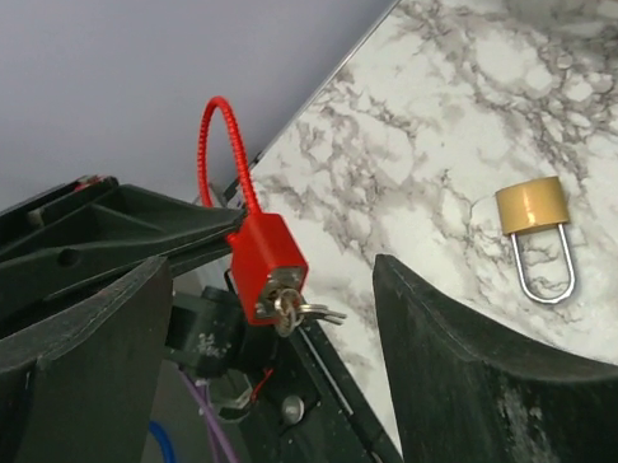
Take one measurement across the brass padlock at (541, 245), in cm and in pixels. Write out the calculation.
Actual size ≈ 11.1 cm
Opposite edges: (525, 182), (556, 303)
Size in the image = sqrt((556 - 525)^2 + (303 - 182)^2) = 125 px
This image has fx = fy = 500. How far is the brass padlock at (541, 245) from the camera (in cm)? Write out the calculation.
Depth = focal length * actual size / size in the image = 500 * 11.1 / 125 = 44.4 cm
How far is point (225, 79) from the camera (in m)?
0.698
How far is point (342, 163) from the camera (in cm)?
63.7
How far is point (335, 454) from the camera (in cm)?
49.9
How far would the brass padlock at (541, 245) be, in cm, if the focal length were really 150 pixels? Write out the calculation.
Depth = focal length * actual size / size in the image = 150 * 11.1 / 125 = 13.3 cm
